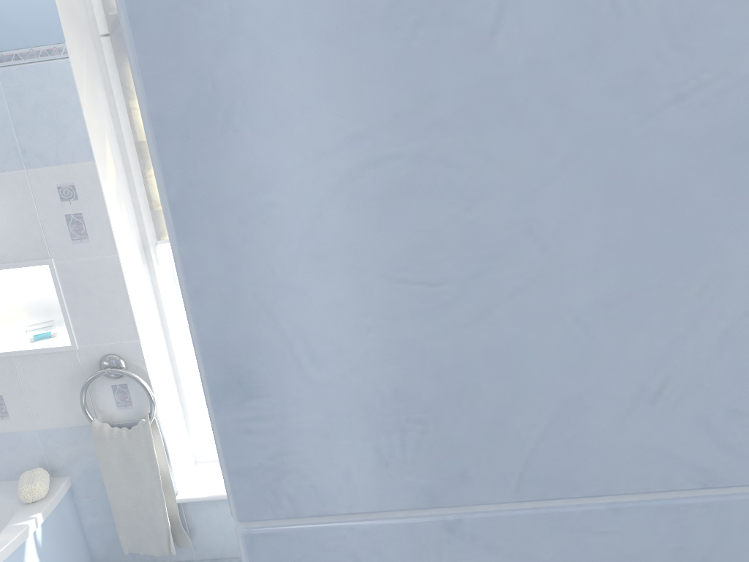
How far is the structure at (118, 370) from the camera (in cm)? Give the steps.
Edge pixels: (80, 395), (154, 396)
Actual size ≈ 28.2 cm
Apparent size = √((154 − 80)² + (396 − 395)²) = 74 px
Focal length ≈ 650 px
Distance from the camera = focal length × actual size ÷ apparent size = 650 × 28.2 ÷ 74 = 247.7 cm
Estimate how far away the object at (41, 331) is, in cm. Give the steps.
Edge pixels: (27, 334), (55, 328)
Actual size ≈ 11.4 cm
Apparent size = √((55 − 27)² + (334 − 328)²) = 29 px
Distance from the camera = focal length × actual size ÷ apparent size = 650 × 11.4 ÷ 29 = 255.5 cm
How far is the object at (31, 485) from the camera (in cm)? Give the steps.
Edge pixels: (33, 468), (33, 502)
Actual size ≈ 13.0 cm
Apparent size = 502 − 468 = 34 px
Distance from the camera = focal length × actual size ÷ apparent size = 650 × 13.0 ÷ 34 = 248.5 cm
